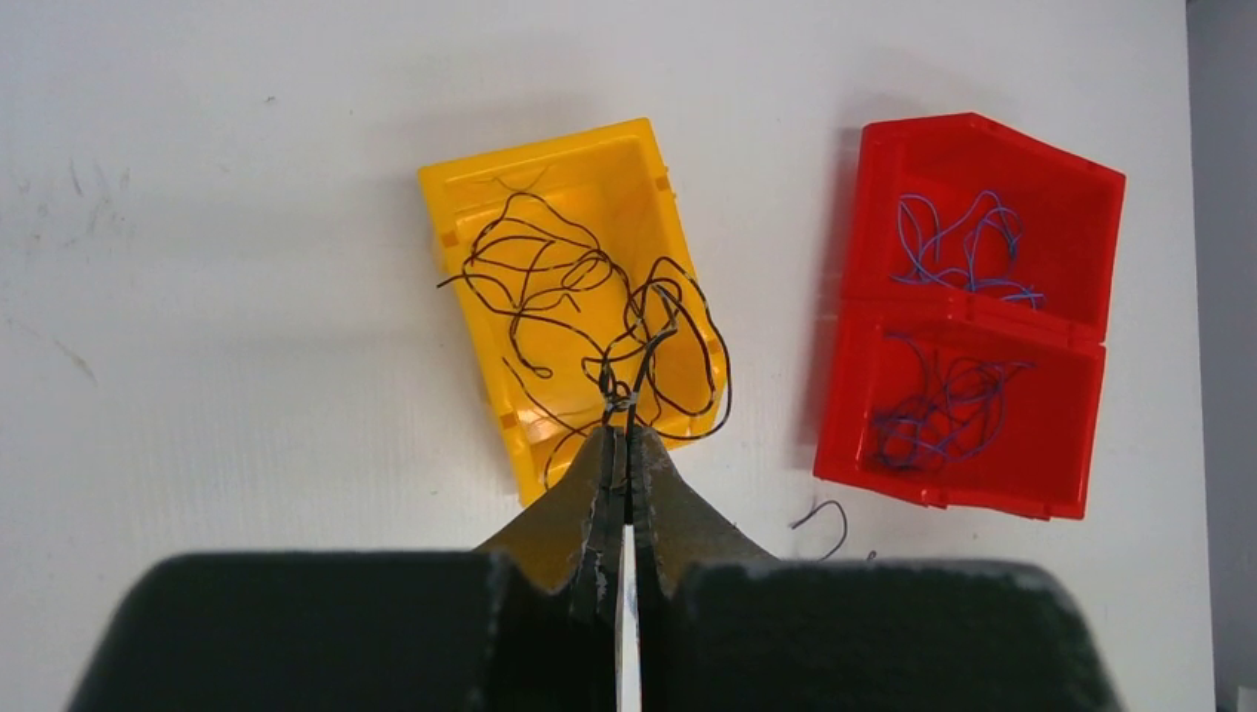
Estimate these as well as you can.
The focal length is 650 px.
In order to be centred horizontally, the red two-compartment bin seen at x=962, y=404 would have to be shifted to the left.
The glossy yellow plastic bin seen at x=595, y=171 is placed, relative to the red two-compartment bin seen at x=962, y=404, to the left in this shot.
